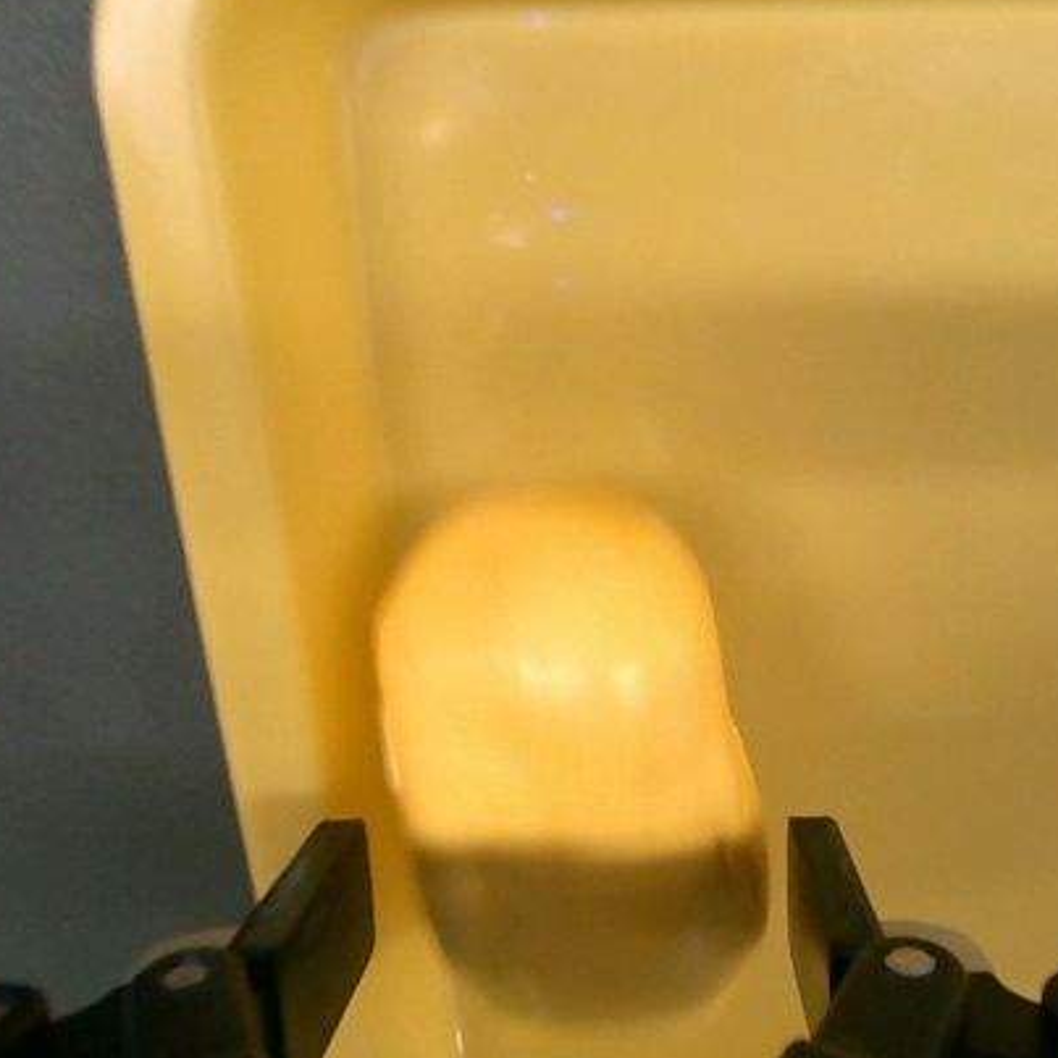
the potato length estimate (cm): 8.4
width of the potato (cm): 5.2
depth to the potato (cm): 14.3
